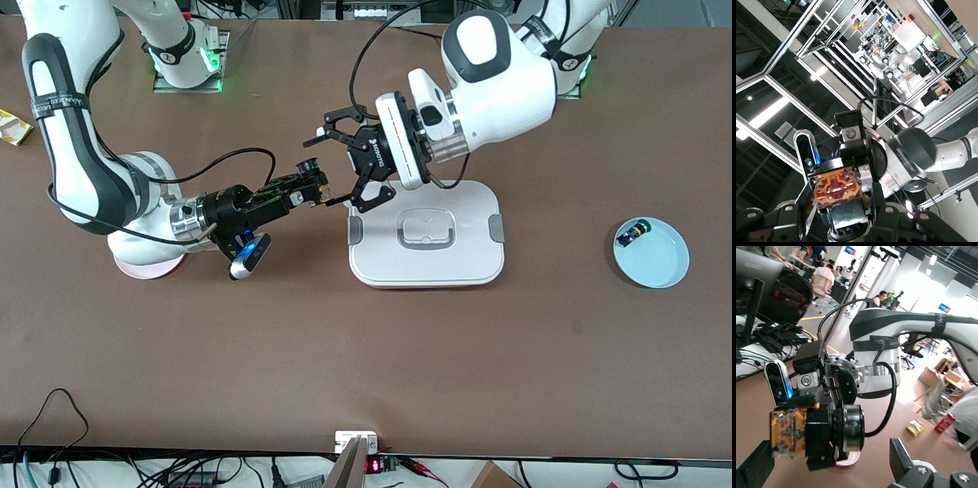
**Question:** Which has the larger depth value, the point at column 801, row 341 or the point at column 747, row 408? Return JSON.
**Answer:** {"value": "point at column 801, row 341"}

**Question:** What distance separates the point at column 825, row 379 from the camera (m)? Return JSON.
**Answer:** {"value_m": 0.276}

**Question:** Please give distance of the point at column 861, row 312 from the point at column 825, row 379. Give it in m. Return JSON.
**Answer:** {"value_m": 0.181}

